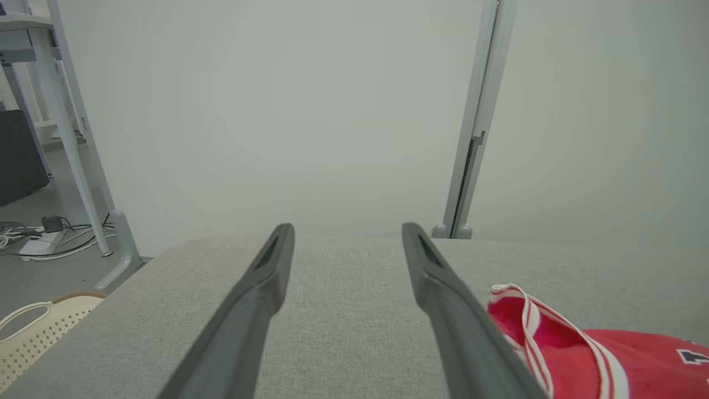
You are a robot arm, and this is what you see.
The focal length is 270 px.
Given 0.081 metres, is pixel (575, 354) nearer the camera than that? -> No
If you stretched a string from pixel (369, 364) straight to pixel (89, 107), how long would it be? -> 0.946 metres
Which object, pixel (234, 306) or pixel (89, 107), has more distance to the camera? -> Pixel (89, 107)
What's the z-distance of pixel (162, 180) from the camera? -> 0.761 metres
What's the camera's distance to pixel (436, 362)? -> 0.236 metres
